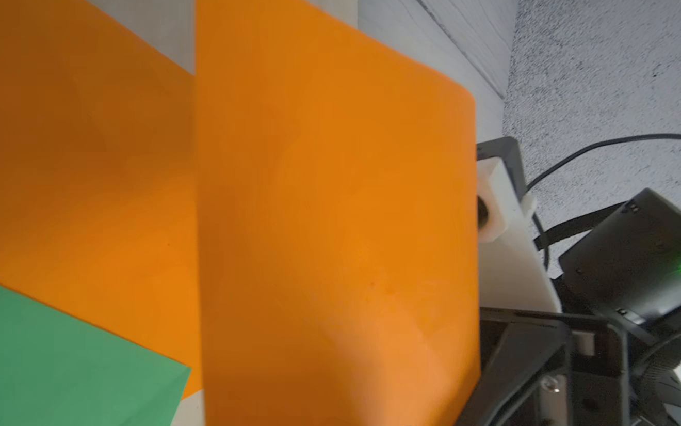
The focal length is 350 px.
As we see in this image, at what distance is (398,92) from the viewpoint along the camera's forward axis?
10.4 cm

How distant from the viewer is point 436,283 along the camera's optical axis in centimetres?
11.7

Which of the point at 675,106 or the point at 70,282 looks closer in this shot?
the point at 70,282

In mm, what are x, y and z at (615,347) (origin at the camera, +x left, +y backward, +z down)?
(-106, -147, 50)

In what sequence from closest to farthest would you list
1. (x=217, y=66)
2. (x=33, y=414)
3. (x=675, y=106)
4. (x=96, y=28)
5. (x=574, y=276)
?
(x=217, y=66)
(x=33, y=414)
(x=96, y=28)
(x=574, y=276)
(x=675, y=106)

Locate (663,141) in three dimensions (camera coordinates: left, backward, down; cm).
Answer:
(-41.3, -52.2, -8.4)

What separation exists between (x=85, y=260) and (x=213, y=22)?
0.125 m

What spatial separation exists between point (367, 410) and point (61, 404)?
0.441ft

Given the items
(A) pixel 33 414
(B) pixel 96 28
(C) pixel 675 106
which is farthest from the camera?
(C) pixel 675 106

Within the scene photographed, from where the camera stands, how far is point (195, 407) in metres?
0.218

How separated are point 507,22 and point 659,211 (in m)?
0.427

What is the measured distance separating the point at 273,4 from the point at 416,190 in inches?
2.39

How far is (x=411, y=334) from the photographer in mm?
109

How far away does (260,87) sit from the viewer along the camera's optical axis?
74mm

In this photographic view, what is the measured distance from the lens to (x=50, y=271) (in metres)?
0.124

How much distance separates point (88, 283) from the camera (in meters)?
0.140

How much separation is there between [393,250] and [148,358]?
0.156 meters

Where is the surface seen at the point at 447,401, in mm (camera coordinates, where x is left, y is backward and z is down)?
(-36, -121, 61)

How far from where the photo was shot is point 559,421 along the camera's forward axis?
135 millimetres

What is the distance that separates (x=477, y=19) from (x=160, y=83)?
49.1 cm

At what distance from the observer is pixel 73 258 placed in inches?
5.23

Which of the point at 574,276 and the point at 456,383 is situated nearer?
the point at 456,383

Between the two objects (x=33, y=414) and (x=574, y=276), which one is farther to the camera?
(x=574, y=276)
